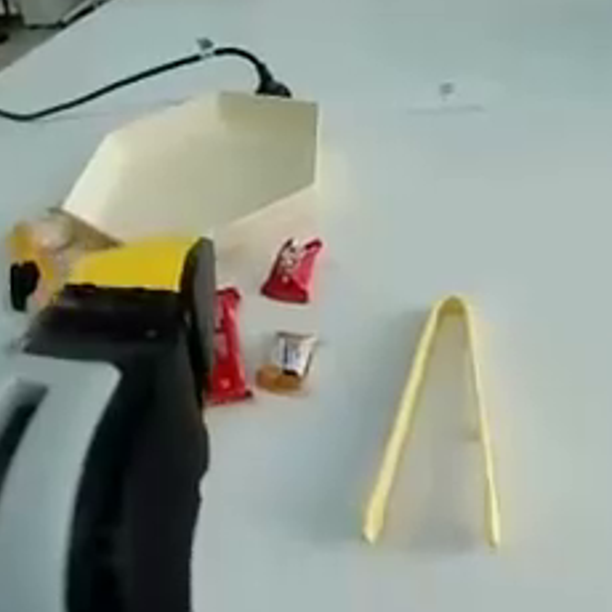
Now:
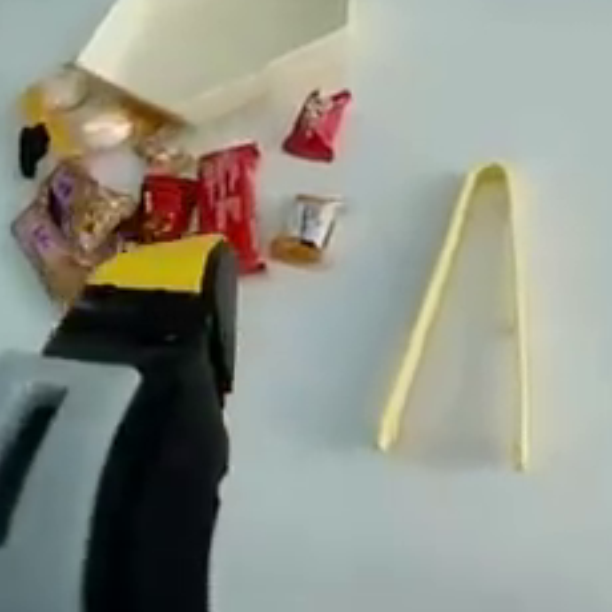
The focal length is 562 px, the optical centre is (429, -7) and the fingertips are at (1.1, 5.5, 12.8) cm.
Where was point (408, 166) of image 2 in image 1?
[375, 307]
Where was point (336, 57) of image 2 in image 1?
[305, 210]
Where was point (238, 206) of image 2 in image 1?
[223, 342]
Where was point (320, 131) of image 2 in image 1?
[295, 276]
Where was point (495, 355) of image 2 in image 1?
[463, 458]
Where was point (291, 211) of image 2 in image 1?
[272, 346]
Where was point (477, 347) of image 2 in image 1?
[447, 453]
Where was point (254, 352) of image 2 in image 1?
[240, 465]
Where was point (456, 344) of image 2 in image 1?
[427, 452]
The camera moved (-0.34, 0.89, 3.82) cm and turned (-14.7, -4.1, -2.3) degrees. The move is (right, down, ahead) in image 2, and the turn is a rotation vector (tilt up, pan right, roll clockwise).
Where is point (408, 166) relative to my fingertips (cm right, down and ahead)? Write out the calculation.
Match in image 1: (375, 307)
Lens distortion: too large to triangulate
Depth by eye ≈ 27.0 cm
Right of the camera ≈ -1.0 cm
Down from the camera ≈ 8.6 cm
From the fingertips = (right, down, depth) - fingertips = (-1.0, 8.6, 27.0) - (1.1, 5.5, 12.8) = (-2.1, 3.1, 14.2) cm
Between the fingers? no
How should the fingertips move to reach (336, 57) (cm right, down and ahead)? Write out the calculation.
Match in image 1: (305, 210)
Lens distortion: too large to triangulate
Depth by eye ≈ 32.7 cm
Right of the camera = (x - centre x) * depth / focal length = (336 - 429) * 32.7 / 562 = -5.4 cm
Down from the camera = (y - centre y) * depth / focal length = (57 - (-7)) * 32.7 / 562 = 3.7 cm
From the fingertips = (right, down, depth) - fingertips = (-5.4, 3.7, 32.7) - (1.1, 5.5, 12.8) = (-6.5, -1.8, 19.9) cm
Between the fingers? no
